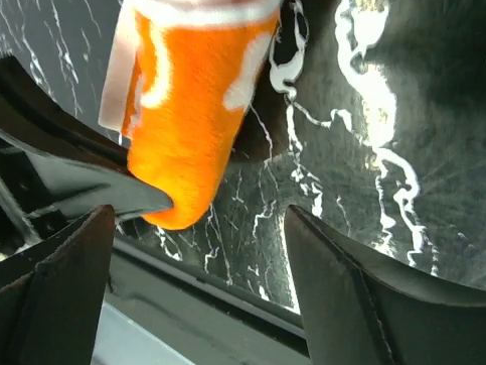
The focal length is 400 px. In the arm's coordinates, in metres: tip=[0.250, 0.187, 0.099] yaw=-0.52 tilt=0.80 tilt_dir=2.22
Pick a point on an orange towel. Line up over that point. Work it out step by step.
Orange towel: at (197, 19)
Spot straight below the gripper: (320, 126)
Gap right in the image: about -0.027 m
Gap up in the image: about 0.061 m
Image right, in the arm's axes = (cos(yaw), sin(yaw)) = (cos(-0.52), sin(-0.52)) = (0.868, -0.497)
Image up, in the arm's axes = (-sin(yaw), cos(yaw)) = (0.497, 0.868)
Move = gap right * image right + gap up * image up = -0.027 * (0.868, -0.497) + 0.061 * (0.497, 0.868) = (0.007, 0.066) m
Target = tip + move = (0.250, 0.187) + (0.007, 0.066) = (0.257, 0.253) m
Distance to move = sqrt(0.007^2 + 0.066^2) = 0.066 m
Lined up already (within 0.02 m)? 0.066 >= 0.02, so no
